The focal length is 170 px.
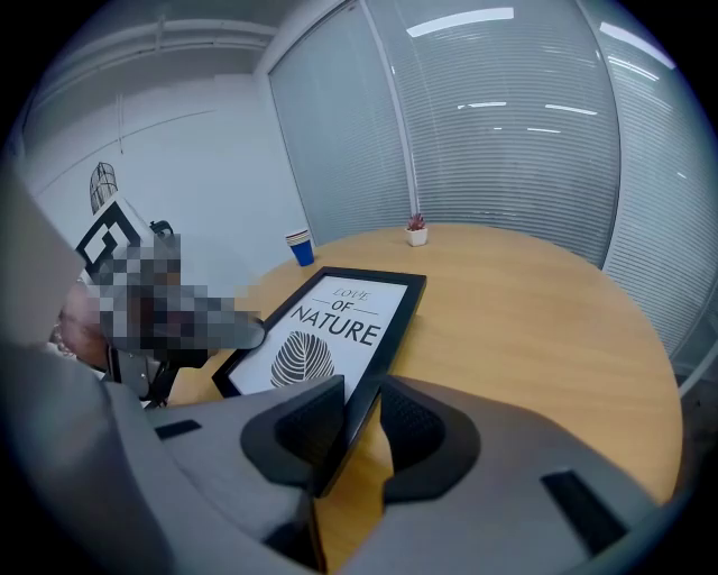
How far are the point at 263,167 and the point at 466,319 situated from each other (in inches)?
75.29

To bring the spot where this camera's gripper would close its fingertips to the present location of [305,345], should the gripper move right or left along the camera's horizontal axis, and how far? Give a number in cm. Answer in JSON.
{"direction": "left", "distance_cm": 4.4}

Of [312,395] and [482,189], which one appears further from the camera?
[482,189]

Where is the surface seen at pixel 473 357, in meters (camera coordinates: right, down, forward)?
(0.122, 0.075, 0.156)

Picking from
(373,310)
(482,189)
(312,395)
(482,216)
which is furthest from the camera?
(482,216)

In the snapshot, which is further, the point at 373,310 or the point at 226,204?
the point at 226,204

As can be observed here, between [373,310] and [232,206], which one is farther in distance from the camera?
[232,206]

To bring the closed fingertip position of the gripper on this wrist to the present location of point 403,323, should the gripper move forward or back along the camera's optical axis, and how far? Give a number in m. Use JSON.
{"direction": "forward", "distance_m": 0.041}

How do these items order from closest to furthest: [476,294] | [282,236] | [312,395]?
[312,395], [476,294], [282,236]

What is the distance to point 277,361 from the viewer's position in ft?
0.46

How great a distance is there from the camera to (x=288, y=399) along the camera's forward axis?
2.79 inches

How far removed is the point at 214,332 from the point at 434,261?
15.93 inches

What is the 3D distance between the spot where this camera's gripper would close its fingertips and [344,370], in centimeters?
1.8

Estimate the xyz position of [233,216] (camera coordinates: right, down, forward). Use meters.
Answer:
(-1.116, -0.634, 1.217)

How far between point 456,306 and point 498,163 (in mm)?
868

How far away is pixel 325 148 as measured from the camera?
1050 mm

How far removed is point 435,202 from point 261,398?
1.08 m

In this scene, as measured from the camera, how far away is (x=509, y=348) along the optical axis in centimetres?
15.0

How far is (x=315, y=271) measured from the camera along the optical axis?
457 millimetres

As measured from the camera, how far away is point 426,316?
22.7 centimetres

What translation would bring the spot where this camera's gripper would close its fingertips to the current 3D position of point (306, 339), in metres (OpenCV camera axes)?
(-0.045, -0.004, 0.047)

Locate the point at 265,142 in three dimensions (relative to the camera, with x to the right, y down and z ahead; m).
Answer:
(-0.926, -1.414, 1.203)

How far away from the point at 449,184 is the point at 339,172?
78.1cm

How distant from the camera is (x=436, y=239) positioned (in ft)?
1.64

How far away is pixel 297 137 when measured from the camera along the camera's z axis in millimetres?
1110

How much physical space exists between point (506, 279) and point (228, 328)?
0.41m

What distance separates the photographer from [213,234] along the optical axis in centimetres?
113.1
